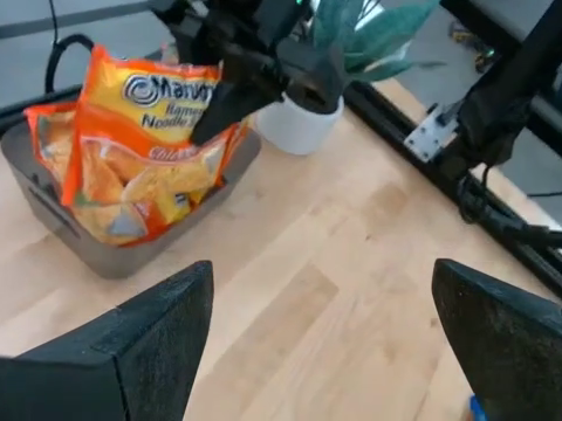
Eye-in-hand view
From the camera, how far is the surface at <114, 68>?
8.7 inches
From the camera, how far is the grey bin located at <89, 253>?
12.5 inches
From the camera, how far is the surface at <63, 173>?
12.4 inches
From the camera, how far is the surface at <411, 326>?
17.4 inches
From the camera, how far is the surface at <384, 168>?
22.9 inches
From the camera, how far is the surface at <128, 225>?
13.2 inches
